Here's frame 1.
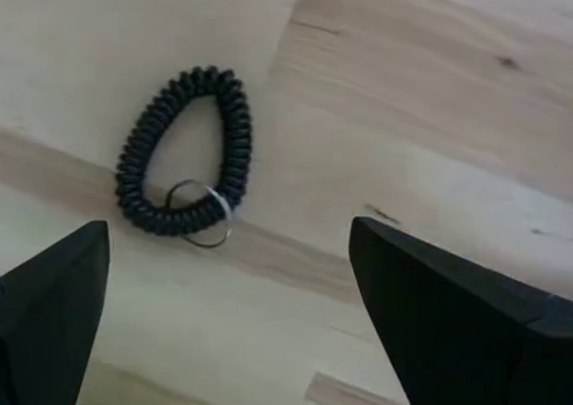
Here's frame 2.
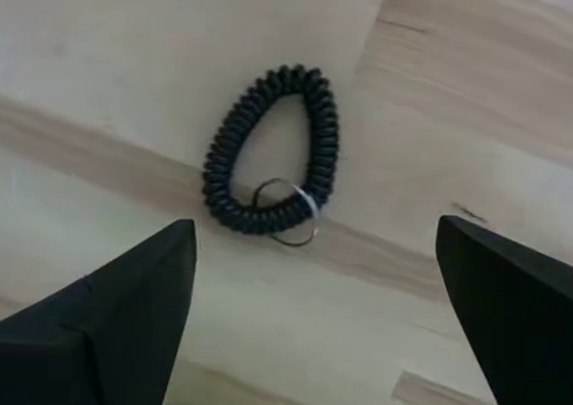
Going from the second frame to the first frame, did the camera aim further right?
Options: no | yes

yes

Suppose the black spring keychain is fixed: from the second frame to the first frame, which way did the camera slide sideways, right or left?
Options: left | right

right

